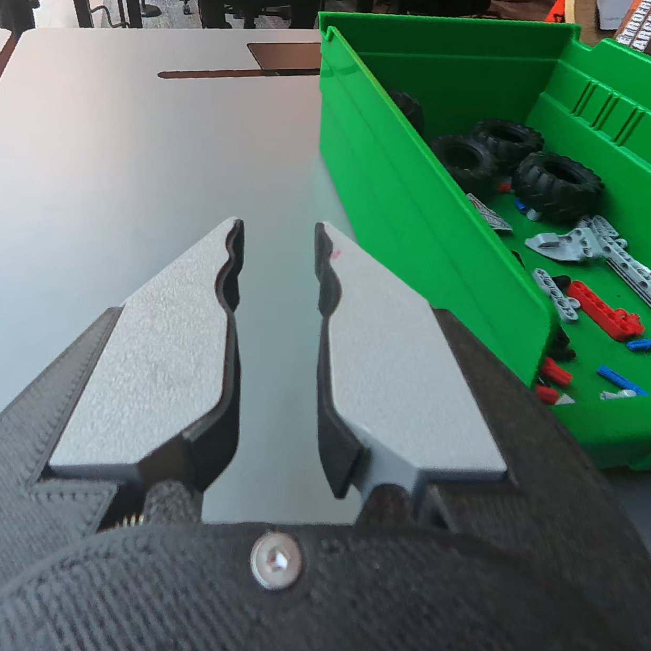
So how far away from us is the green bin @ <422, 213> in this picture?
=> 17 cm.
Going by depth from the camera, is the spot at pixel <235, 241> the nearer one relative to the spot at pixel <529, 122>?
=> Yes.
Where along the depth axis is the spot at pixel <352, 320>, counting from the camera?
=> 9 cm.
Taking the spot at pixel <222, 246> as the closer one, how much farther is the spot at pixel <206, 503>?
=> 6 cm.
